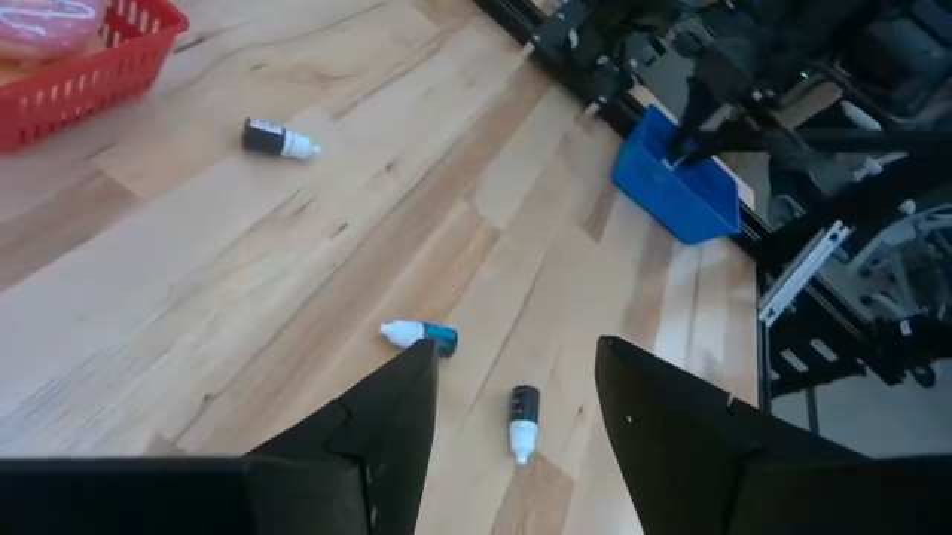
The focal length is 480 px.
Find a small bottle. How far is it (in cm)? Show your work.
Position in the image: (524, 409)
Opposite edges: (521, 464), (526, 385)
Apparent size = √((526 − 521)² + (464 − 385)²) = 79 px
True size ≈ 4.9 cm
Distance from the camera = focal length × true size ÷ apparent size = 480 × 4.9 ÷ 79 = 29.8 cm
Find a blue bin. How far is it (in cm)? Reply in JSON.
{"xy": [686, 195], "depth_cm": 52.0}
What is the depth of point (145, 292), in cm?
24.1
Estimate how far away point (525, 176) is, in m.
0.469
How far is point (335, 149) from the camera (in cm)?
35.6
